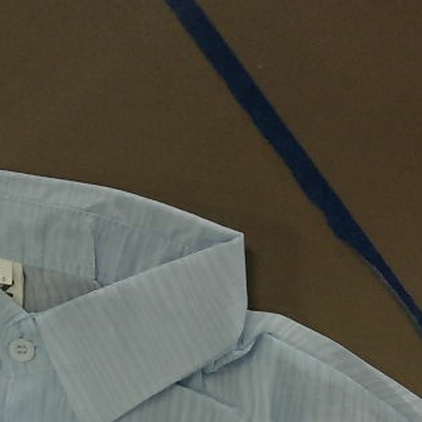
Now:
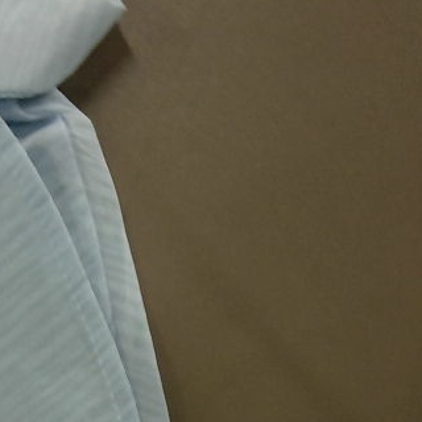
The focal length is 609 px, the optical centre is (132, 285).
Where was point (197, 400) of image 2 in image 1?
out of view
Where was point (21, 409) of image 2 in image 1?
out of view
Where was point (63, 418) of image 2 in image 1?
out of view
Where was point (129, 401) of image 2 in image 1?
out of view
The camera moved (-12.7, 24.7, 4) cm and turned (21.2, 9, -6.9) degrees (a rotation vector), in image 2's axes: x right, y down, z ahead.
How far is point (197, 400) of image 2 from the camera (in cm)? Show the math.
In image 1: out of view, so can't triangulate
Depth by eye ≈ 19.2 cm
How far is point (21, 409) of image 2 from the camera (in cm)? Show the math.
In image 1: out of view, so can't triangulate
Depth by eye ≈ 19.4 cm
